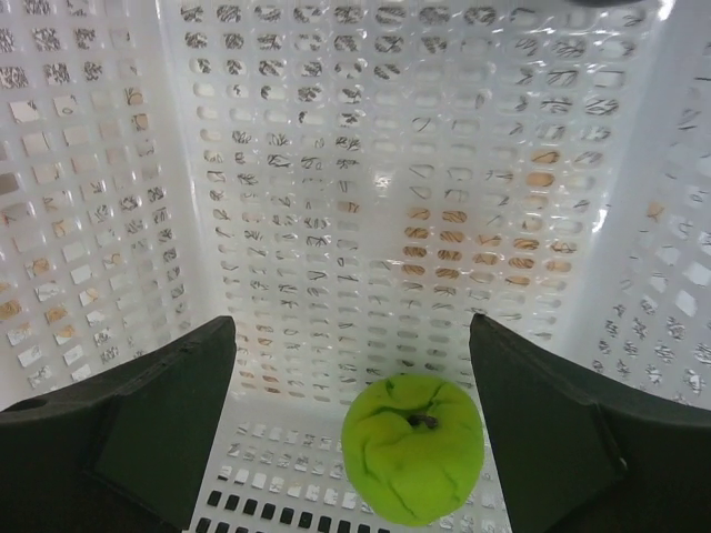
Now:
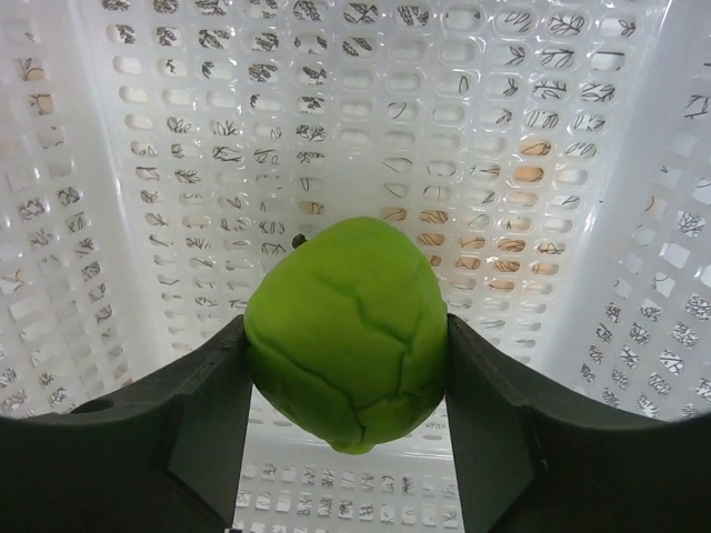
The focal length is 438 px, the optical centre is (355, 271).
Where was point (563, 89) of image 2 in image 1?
[571, 104]
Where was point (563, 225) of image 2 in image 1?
[574, 227]
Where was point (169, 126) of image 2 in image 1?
[234, 137]
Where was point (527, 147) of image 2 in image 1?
[538, 155]
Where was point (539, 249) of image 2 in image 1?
[553, 248]
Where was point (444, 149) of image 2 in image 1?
[463, 157]
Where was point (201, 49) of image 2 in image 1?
[261, 76]
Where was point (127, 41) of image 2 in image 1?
[204, 71]
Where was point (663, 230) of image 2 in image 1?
[661, 232]
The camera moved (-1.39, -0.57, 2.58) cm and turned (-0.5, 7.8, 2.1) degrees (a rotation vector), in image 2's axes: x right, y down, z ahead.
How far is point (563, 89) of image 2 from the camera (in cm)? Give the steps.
Same point in image 1: (571, 104)
Lens distortion: small
Without the rotation = (571, 104) rotated by (0.5, -7.8, -2.1) degrees = (496, 102)
Parallax in x = 496 - 563 = -67 px
Pixels from centre = 496 - 355 = 141 px
Depth = (focal length * move right - pixels from centre * move ahead) / parallax = (438 * (-1.39) - 141 * 2.58) / (-67) = (-608.82 - 363.78) / (-67) = -972.6 / (-67) = 14.5 cm
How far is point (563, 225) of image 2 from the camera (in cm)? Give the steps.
Same point in image 1: (574, 227)
Lens distortion: small
Without the rotation = (574, 227) rotated by (0.5, -7.8, -2.1) degrees = (502, 219)
Parallax in x = 502 - 563 = -61 px
Pixels from centre = 502 - 355 = 147 px
Depth = (focal length * move right - pixels from centre * move ahead) / parallax = (438 * (-1.39) - 147 * 2.58) / (-61) = (-608.82 - 379.26) / (-61) = -988.08 / (-61) = 16.2 cm
